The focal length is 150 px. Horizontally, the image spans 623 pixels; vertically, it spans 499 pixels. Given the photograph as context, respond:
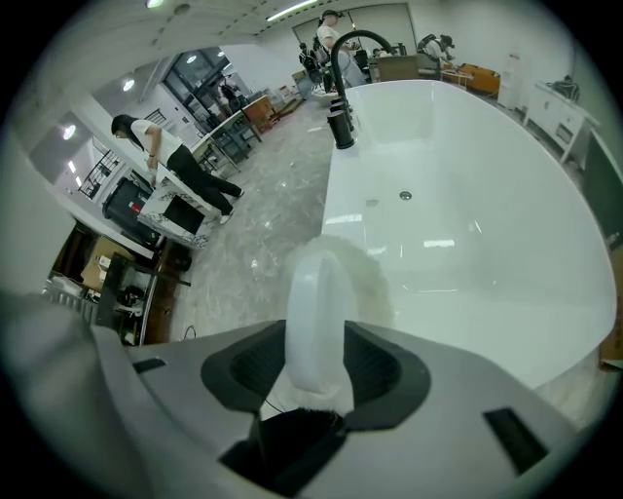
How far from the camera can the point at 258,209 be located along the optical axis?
1.360 metres

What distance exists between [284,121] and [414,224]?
3792 millimetres

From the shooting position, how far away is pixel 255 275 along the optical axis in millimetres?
1008

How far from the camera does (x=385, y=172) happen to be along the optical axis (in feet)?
2.676

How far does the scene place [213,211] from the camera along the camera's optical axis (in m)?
1.597

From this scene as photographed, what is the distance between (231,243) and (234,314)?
2.235 ft

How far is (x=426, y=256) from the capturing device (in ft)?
1.806

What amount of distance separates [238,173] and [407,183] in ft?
8.022

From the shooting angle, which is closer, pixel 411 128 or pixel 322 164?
pixel 411 128

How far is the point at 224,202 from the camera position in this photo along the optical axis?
1.454 m

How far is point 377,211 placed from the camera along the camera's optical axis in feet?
2.380

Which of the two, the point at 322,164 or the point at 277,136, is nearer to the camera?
the point at 322,164

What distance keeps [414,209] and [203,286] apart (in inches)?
69.67

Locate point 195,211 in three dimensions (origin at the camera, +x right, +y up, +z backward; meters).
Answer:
(-1.369, 0.458, -1.379)

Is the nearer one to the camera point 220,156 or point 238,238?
point 238,238

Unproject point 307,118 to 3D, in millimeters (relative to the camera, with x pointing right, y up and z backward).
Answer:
(-150, 2551, -2261)

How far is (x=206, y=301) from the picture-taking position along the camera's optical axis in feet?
3.612

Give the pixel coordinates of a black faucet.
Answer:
(341, 89)
